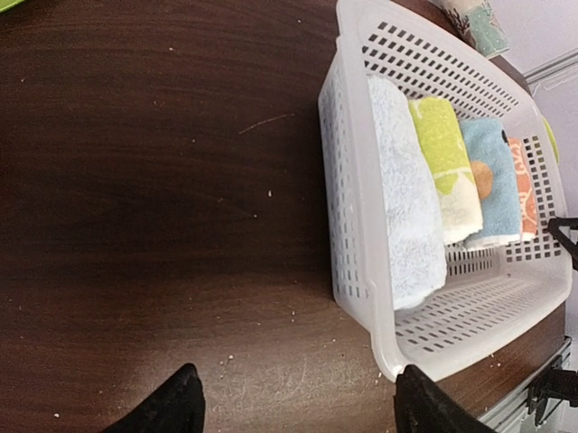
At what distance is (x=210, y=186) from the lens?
21.4 cm

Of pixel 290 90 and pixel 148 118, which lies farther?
pixel 290 90

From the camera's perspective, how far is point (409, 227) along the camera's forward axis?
0.20 metres

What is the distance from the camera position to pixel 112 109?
0.615 ft

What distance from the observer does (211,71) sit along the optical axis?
226 mm

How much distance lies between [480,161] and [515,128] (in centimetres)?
14.0

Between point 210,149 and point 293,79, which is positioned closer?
point 210,149

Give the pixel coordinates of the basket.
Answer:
(357, 225)

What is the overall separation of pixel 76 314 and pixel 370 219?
193 millimetres

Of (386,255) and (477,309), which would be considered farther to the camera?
(477,309)

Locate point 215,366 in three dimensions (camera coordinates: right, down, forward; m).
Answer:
(-0.058, 0.100, 0.195)

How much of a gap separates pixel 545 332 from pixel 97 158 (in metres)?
0.74

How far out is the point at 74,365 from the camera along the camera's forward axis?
152 mm

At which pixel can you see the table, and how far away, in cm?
(298,379), 22.0 cm

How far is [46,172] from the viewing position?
0.529 ft

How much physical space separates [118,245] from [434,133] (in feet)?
0.88

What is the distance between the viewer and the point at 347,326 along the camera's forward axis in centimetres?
24.6

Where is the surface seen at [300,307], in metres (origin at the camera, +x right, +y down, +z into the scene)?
(0.003, 0.063, 0.231)

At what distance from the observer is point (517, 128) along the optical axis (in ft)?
1.05
